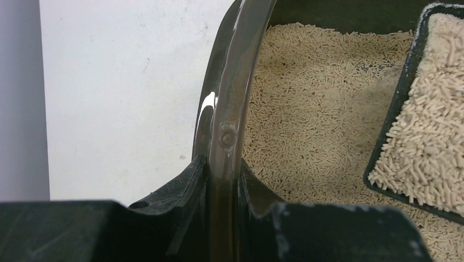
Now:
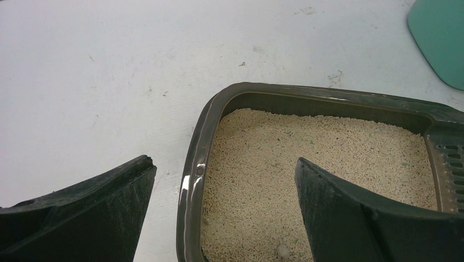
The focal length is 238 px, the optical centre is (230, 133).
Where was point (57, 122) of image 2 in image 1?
[109, 66]
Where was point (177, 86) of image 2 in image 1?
hidden
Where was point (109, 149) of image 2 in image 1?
[162, 97]
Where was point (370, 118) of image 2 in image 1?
out of view
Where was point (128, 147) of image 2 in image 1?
[182, 95]
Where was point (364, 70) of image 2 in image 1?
out of view
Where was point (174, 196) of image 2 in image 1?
hidden
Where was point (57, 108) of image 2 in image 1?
[107, 51]
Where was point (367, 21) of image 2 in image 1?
out of view
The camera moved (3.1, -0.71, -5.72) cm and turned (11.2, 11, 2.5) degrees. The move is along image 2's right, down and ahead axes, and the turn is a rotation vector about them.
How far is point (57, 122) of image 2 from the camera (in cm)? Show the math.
In image 1: (109, 66)
Lens distortion: small
Corrected for the turn = (109, 66) rotated by (-11.2, -11, -2.5) degrees = (48, 116)
Parallax in x = 48 - 57 = -9 px, too small to triangulate
Depth: about 38.8 cm
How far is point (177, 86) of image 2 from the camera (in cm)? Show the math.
In image 1: hidden, so can't triangulate
Depth: about 39.5 cm
